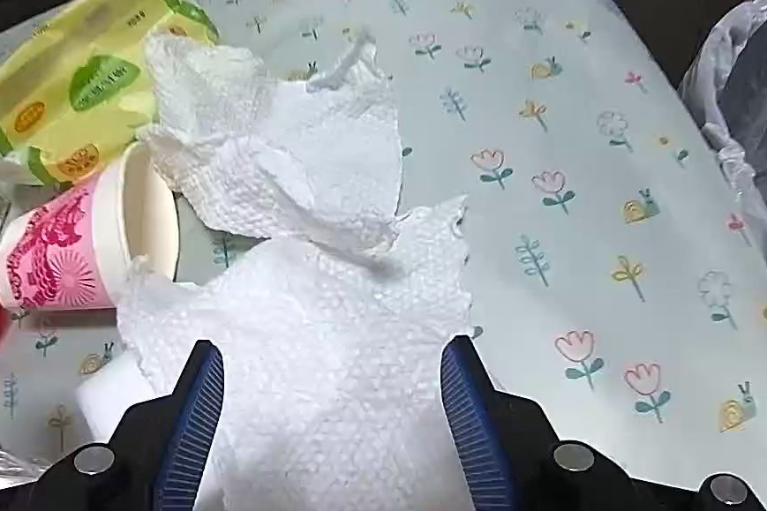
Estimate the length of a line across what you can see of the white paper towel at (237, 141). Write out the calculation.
Real size ≈ 12.7 cm
Edge pixels: (139, 138), (400, 146)
Size in the image = √((400 - 139)² + (146 - 138)²) = 261 px
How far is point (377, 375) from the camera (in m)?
0.167
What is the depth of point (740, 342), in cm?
16.9
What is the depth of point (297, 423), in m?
0.161
